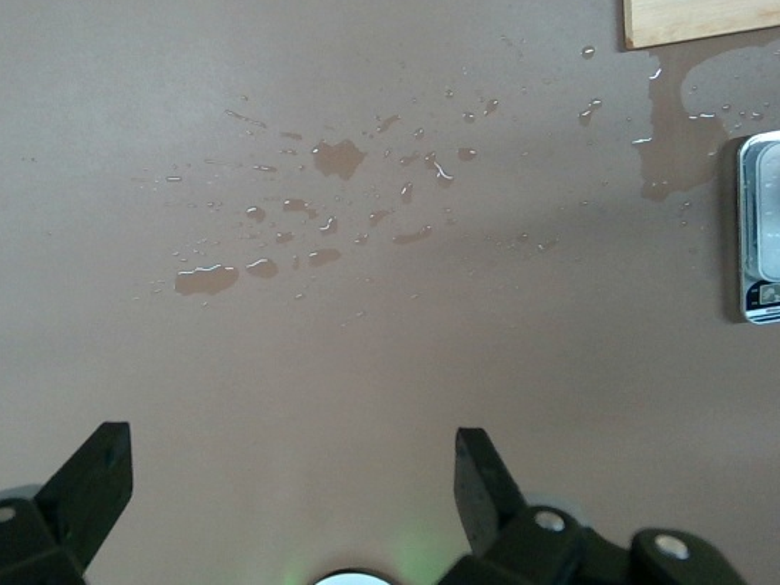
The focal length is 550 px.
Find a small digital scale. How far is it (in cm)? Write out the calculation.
Position in the image: (759, 154)
Edges: (758, 135), (758, 322)
Size in the image = 322 − 135 = 187 px
Real size ≈ 19.9 cm
Distance from the camera = focal length × real size ÷ size in the image = 550 × 19.9 ÷ 187 = 58.5 cm
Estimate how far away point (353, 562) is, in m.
0.70
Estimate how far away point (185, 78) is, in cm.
56.6
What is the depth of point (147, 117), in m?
0.58
